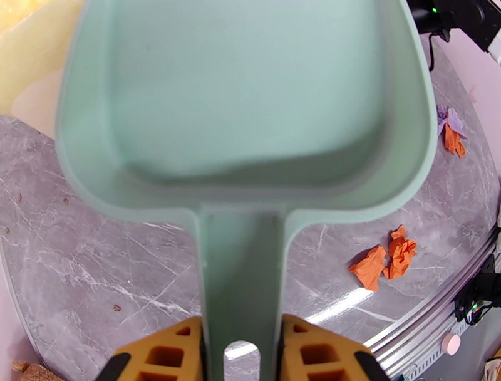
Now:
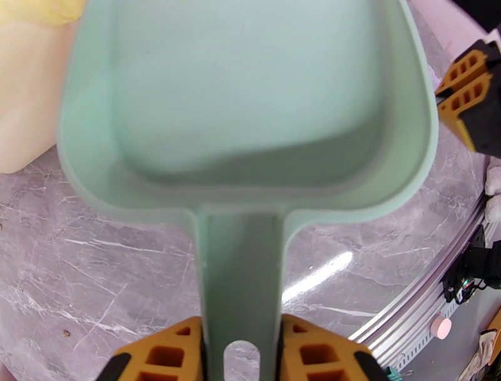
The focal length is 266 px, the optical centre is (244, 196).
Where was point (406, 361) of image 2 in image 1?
[417, 372]
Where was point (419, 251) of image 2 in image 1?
[435, 269]
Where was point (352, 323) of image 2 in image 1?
[375, 325]
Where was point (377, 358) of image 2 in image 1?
[392, 365]
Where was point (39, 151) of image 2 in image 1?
hidden
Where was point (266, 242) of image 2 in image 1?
moved
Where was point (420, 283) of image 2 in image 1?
[434, 299]
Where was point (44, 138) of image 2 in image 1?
hidden
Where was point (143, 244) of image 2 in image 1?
hidden
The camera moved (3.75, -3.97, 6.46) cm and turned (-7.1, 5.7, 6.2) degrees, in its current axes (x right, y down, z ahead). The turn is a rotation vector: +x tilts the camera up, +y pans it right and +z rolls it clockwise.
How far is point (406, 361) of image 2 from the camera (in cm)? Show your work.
Match in image 1: (417, 372)
Lens distortion: too large to triangulate
Depth: about 33.6 cm
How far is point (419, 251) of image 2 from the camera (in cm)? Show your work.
Match in image 1: (435, 269)
Lens distortion: too large to triangulate
Depth: about 34.3 cm
